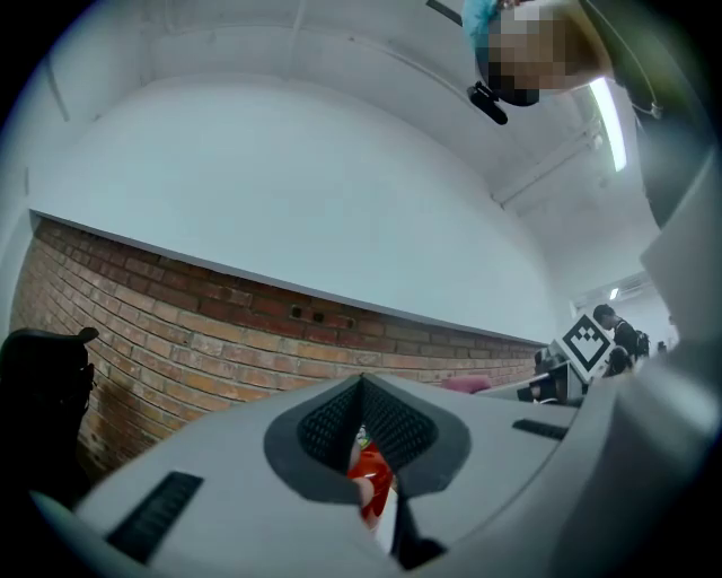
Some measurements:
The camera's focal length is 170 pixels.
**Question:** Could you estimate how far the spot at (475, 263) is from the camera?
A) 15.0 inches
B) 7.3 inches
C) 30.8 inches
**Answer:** C

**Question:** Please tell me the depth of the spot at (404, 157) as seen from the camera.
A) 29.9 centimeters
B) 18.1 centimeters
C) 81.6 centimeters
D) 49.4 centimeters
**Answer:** C

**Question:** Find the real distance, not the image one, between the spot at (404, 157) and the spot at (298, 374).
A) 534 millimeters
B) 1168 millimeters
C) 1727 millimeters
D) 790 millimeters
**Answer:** B

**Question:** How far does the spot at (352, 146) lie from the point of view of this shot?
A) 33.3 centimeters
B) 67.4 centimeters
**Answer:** B

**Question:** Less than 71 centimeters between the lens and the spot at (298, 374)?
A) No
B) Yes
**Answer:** B

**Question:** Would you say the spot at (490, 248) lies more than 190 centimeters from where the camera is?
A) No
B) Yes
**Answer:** A

